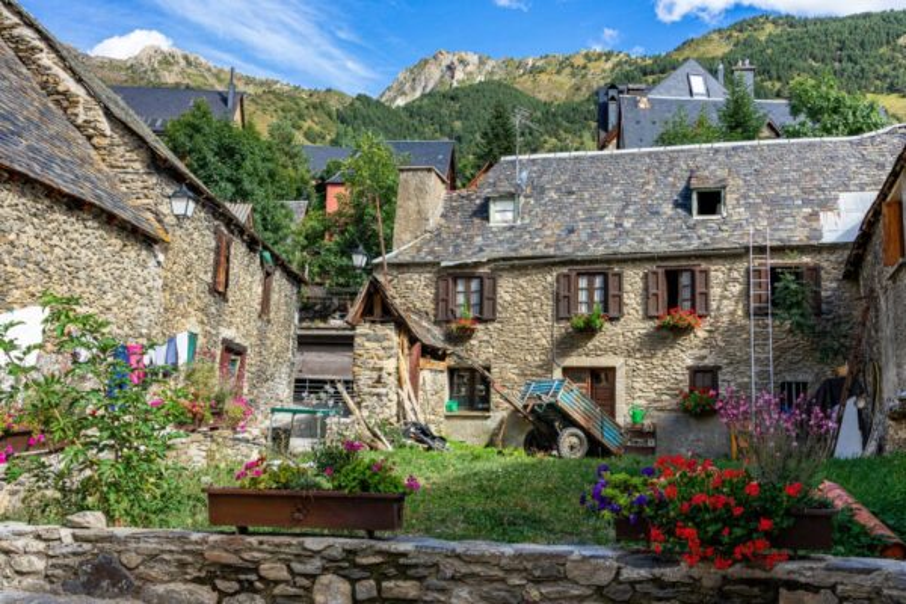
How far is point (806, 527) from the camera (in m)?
4.312
